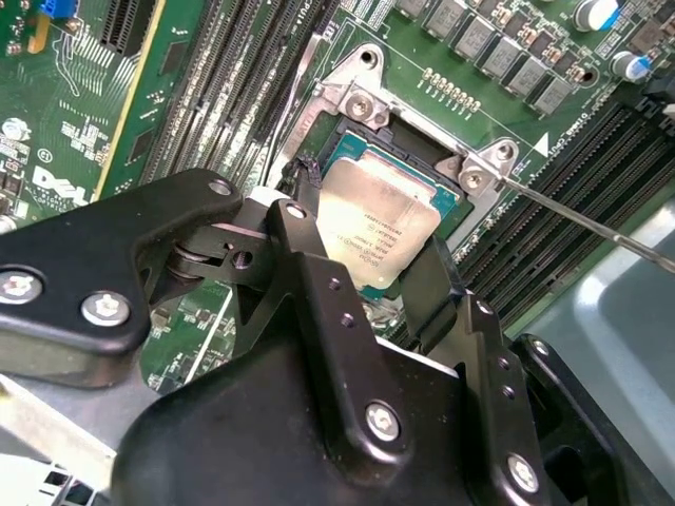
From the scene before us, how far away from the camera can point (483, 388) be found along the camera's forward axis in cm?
8.5

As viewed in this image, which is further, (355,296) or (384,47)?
(384,47)

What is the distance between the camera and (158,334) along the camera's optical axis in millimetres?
195

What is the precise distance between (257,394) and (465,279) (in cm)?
12.4

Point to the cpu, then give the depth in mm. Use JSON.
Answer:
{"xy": [379, 224], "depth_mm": 147}

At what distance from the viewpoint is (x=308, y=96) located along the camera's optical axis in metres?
0.14

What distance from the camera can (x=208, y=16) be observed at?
0.12 m

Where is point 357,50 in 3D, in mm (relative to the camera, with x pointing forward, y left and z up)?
(128, -6, 61)

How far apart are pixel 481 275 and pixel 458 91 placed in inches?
2.88

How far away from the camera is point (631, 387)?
0.442 feet

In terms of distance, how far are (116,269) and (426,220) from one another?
103 mm

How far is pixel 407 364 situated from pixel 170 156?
0.11 m

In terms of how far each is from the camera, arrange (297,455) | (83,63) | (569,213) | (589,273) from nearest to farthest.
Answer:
1. (297,455)
2. (569,213)
3. (83,63)
4. (589,273)

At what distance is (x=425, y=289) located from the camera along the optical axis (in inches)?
5.61

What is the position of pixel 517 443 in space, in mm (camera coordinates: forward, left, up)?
(75, -33, -35)

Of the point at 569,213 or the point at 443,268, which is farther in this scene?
the point at 443,268

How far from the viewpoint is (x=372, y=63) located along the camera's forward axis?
131mm

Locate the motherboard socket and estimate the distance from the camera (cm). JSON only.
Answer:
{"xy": [364, 105], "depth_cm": 13.3}

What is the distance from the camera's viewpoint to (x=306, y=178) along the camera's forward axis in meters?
0.14
